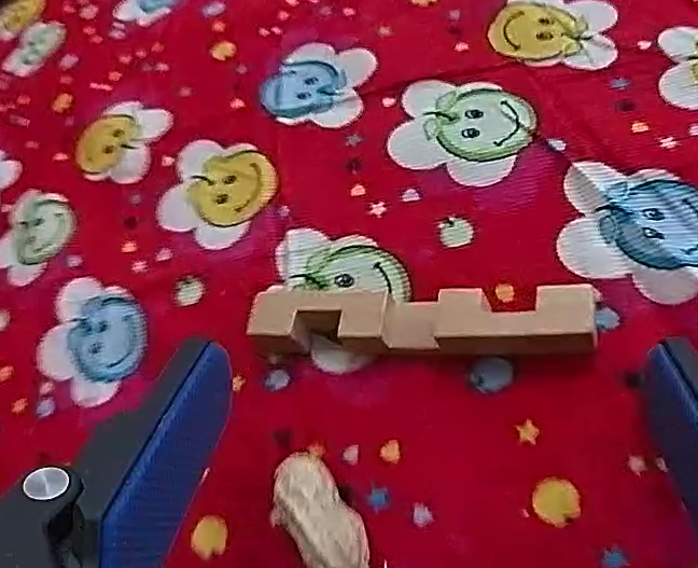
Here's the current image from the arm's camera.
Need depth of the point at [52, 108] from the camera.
Approximately 247 millimetres
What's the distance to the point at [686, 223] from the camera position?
Approximately 133 millimetres
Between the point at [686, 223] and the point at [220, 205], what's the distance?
Approximately 123 millimetres
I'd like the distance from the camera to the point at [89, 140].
Approximately 223 millimetres
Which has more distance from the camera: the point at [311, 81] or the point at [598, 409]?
The point at [311, 81]
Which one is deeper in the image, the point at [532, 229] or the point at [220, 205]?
The point at [220, 205]
